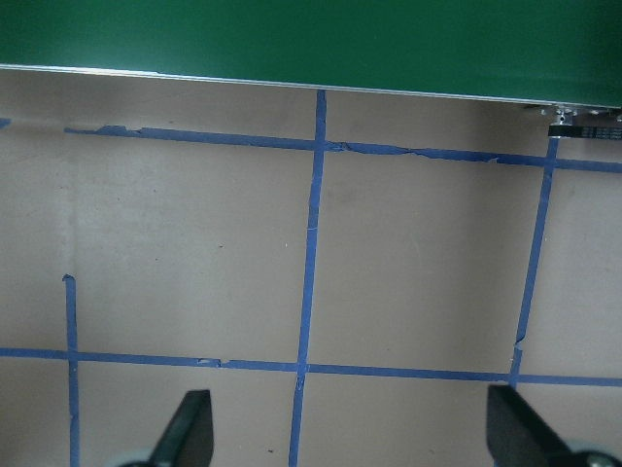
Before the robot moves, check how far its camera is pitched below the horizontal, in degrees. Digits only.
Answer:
79
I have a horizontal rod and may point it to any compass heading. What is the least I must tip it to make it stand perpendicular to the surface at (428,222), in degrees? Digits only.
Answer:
90
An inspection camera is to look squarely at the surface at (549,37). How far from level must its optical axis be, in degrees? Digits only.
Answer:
87
